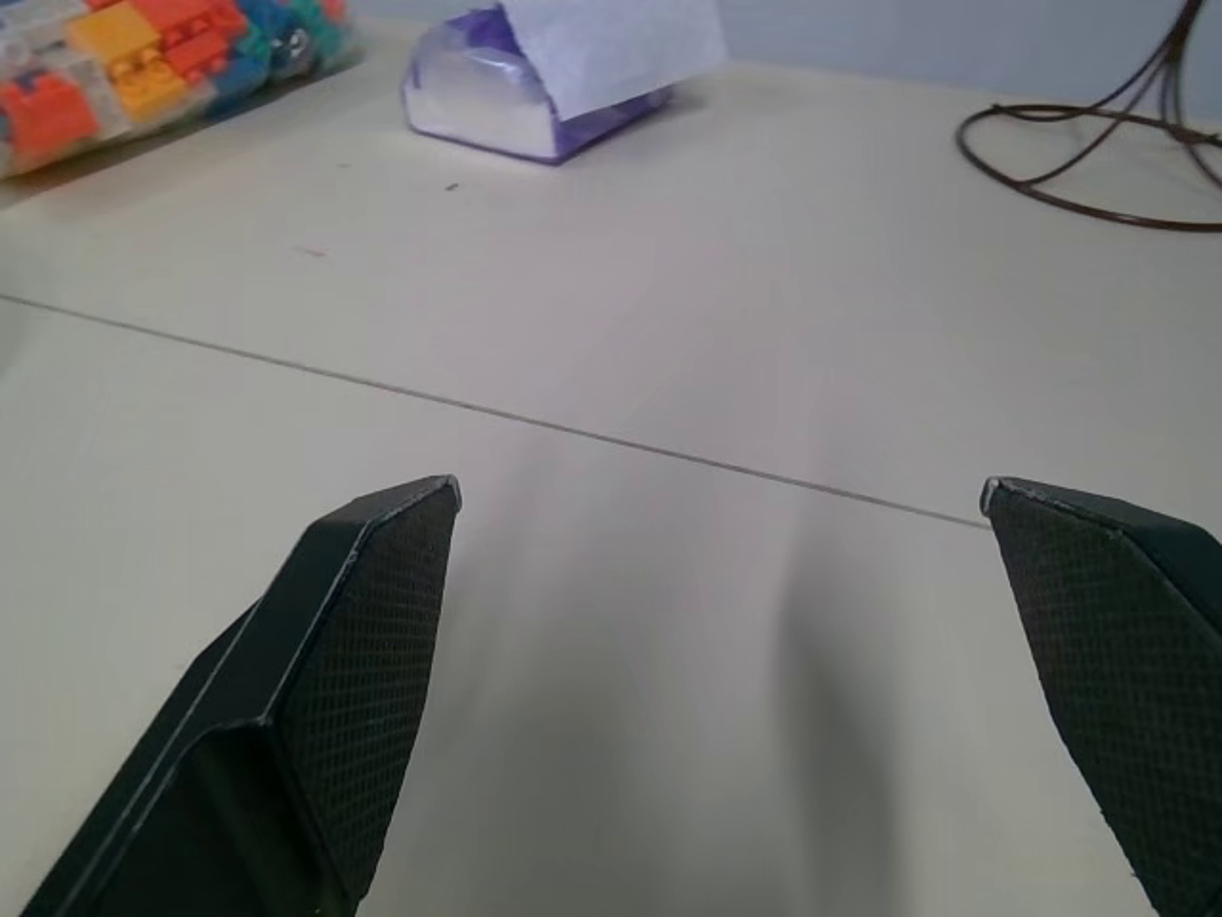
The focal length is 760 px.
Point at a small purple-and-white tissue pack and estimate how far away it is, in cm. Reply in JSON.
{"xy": [520, 77], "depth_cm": 35.9}
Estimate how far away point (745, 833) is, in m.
0.132
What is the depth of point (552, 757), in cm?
13.7
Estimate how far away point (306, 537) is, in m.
0.077
